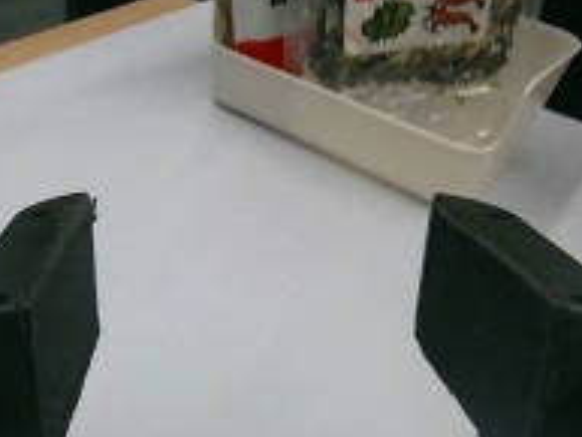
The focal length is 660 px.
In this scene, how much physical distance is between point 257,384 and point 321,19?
0.834ft

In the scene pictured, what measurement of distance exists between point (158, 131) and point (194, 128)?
0.03 meters

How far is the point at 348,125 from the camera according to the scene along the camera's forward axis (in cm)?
45.3

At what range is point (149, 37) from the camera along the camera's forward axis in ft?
1.98

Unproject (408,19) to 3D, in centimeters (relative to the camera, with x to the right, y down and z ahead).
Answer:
(7.6, -13.2, 46.0)

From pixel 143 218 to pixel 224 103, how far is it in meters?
0.15

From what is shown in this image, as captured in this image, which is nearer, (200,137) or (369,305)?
(369,305)

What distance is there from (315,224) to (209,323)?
0.375ft

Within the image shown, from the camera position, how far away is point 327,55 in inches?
18.04

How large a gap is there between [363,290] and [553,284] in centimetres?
29.2

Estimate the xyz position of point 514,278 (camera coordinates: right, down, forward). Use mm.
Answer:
(29, 8, 88)

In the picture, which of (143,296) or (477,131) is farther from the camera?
(477,131)

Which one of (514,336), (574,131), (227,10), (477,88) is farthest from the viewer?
(574,131)

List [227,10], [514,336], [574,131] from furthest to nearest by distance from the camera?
[574,131]
[227,10]
[514,336]

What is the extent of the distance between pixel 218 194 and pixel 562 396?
351mm

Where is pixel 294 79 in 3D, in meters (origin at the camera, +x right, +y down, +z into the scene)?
(0.000, -0.094, 0.459)

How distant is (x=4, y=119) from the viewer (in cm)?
44.9

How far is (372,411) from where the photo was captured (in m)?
0.30

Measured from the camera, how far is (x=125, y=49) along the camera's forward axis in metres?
0.57

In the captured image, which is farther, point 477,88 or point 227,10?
point 477,88

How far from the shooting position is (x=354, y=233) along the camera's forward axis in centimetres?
41.6

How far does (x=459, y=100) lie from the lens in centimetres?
51.8

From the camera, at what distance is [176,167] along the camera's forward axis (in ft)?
1.43
